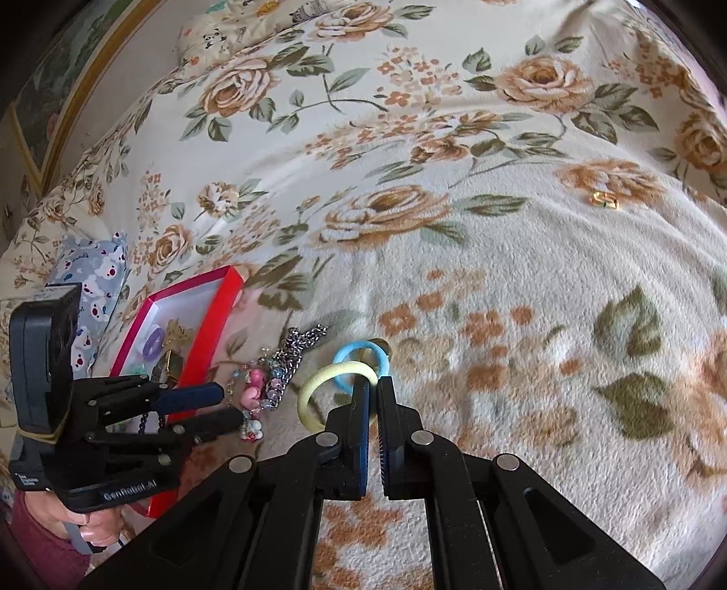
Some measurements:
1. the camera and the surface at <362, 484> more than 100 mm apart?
No
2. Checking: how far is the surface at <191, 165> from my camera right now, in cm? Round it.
45 cm
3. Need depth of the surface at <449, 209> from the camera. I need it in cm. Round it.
25 cm
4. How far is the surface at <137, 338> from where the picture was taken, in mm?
322 mm
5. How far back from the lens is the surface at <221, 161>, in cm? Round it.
45 cm
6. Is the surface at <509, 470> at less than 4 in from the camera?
Yes
